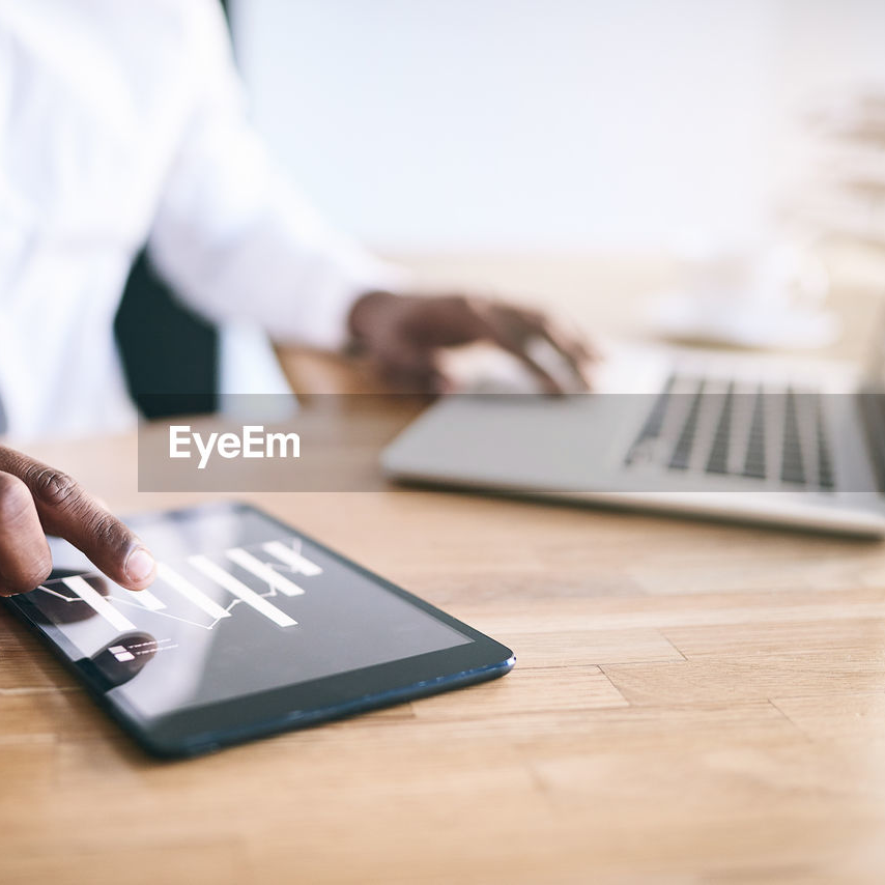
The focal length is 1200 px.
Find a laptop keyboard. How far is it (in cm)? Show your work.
Position in the image: (738, 433)
Edges: (645, 422), (828, 444)
Apparent size = √((828 − 645)² + (444 − 422)²) = 184 px
Actual size ≈ 10.4 cm
Distance = focal length × actual size / apparent size = 1200 × 10.4 / 184 = 67.8 cm
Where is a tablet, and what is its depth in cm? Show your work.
Position in the image: (247, 634)
Edges: (8, 602), (510, 651)
Apparent size = √((510 − 8)² + (651 − 602)²) = 504 px
Actual size ≈ 18.1 cm
Distance = focal length × actual size / apparent size = 1200 × 18.1 / 504 = 43.1 cm
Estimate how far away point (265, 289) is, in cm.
100.1
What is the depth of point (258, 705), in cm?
38.6
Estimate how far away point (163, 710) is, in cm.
38.0
